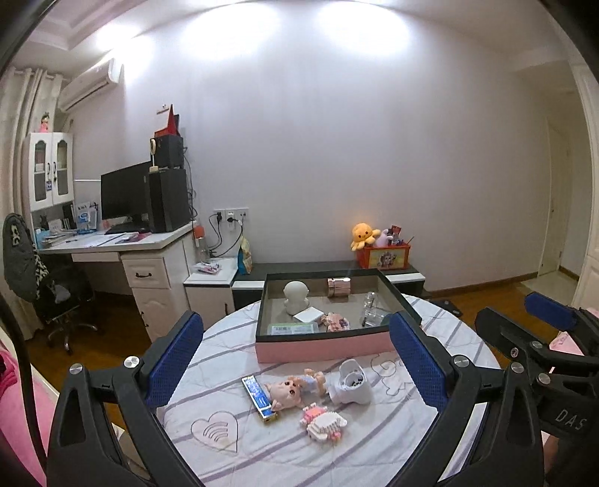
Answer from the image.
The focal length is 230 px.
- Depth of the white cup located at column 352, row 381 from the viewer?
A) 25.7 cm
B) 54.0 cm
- A)
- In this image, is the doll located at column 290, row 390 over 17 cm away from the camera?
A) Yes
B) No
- A)
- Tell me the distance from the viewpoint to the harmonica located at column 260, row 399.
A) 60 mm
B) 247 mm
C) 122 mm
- B)
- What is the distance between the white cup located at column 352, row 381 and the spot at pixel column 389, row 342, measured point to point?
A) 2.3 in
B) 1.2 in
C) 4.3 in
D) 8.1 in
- C)
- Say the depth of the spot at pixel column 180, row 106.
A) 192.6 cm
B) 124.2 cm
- B)
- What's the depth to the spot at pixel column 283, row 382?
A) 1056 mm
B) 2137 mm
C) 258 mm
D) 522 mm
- C)
